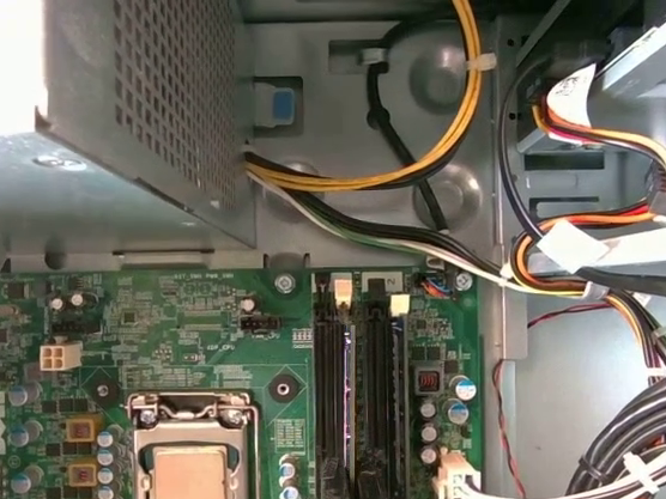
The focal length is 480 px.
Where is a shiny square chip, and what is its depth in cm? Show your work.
Pixel: (188, 485)
Edges: (150, 488), (226, 485)
Size in the image = √((226 − 150)² + (488 − 485)²) = 76 px
Actual size ≈ 3.1 cm
Depth = focal length × actual size ÷ size in the image = 480 × 3.1 ÷ 76 = 19.6 cm
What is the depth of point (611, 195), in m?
0.197
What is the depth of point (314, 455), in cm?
19.1
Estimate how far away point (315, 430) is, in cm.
19.0
